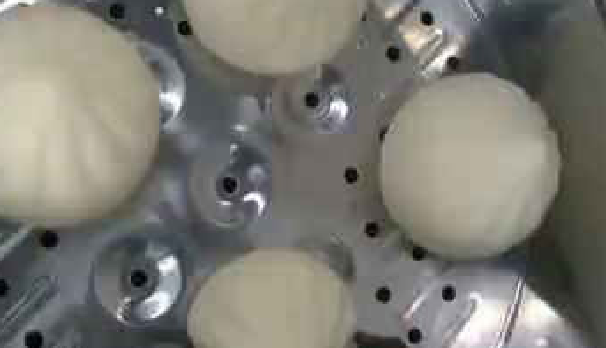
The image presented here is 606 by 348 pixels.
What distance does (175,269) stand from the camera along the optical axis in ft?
0.71

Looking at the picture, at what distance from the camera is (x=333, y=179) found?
244 mm

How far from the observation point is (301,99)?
0.24 metres

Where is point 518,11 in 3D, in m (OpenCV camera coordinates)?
(0.089, -0.068, 0.255)

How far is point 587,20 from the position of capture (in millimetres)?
231

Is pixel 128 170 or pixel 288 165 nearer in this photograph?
pixel 128 170

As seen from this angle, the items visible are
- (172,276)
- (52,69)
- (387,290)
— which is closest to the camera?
(52,69)

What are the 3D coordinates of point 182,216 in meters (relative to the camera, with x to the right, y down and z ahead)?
(-0.047, 0.016, 0.221)

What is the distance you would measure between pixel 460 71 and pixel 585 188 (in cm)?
7.3

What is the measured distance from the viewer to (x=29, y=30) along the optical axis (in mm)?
173

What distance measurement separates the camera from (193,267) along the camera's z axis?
219 millimetres

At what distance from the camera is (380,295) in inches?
9.74

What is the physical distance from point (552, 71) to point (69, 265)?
208 millimetres

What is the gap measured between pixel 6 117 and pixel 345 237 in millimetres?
138

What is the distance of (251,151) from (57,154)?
0.280 ft

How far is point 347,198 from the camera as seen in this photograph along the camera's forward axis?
0.24 meters

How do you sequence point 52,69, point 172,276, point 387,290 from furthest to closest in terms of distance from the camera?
1. point 387,290
2. point 172,276
3. point 52,69

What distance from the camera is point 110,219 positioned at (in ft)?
0.69

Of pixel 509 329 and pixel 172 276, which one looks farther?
pixel 509 329

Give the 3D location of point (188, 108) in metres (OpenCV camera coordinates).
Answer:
(-0.046, -0.026, 0.228)

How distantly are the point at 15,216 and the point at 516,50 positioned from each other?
0.706 ft

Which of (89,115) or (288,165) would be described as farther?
(288,165)

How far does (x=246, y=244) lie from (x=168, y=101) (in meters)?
0.06
